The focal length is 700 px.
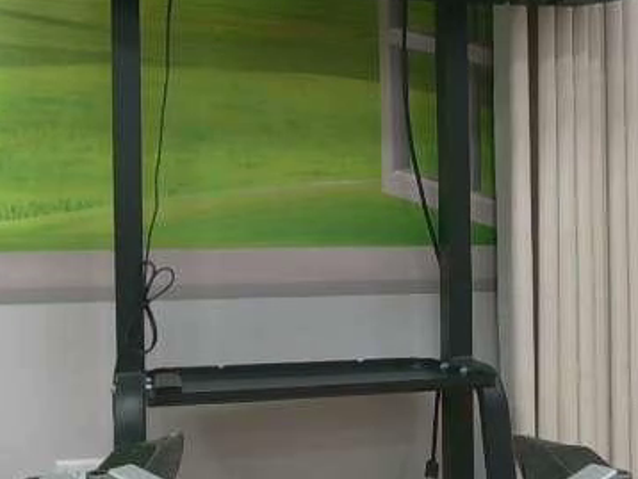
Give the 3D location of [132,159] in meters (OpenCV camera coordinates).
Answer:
(-0.270, -0.115, 1.020)

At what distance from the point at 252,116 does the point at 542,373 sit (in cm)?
64.9

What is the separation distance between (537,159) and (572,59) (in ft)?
0.578

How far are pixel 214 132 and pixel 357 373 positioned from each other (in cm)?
47.6

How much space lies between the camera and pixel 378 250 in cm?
123.8

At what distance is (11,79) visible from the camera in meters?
1.130

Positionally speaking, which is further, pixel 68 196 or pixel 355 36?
pixel 355 36

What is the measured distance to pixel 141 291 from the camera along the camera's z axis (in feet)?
3.341

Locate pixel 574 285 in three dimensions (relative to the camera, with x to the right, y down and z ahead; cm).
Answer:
(42.3, 7.8, 115.0)

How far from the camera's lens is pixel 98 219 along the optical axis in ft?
3.751

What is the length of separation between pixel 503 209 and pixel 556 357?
0.870ft

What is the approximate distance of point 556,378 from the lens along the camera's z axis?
113.6 centimetres

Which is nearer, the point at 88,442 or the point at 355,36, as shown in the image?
the point at 88,442

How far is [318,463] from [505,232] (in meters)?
0.516

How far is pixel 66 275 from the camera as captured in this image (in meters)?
1.131

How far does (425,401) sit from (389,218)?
13.25 inches

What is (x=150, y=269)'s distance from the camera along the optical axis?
1145 millimetres

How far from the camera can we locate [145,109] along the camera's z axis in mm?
1168

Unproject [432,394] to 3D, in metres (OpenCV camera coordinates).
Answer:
(0.205, 0.282, 1.244)

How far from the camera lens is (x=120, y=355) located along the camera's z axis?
3.293 feet
